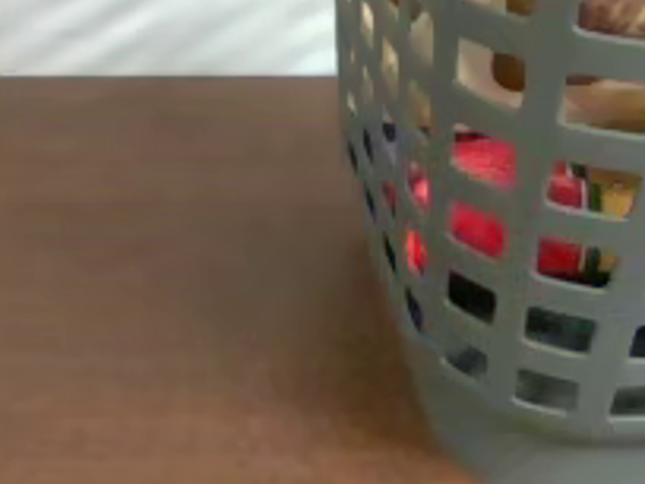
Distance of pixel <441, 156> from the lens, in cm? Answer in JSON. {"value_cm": 27.6}
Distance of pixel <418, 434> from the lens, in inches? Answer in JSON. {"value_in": 13.8}
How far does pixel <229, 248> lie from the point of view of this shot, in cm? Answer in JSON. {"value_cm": 44.9}
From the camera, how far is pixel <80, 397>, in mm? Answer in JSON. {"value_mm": 356}
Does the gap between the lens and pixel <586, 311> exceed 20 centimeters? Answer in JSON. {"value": true}
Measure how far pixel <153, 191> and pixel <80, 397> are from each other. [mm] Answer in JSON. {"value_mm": 153}
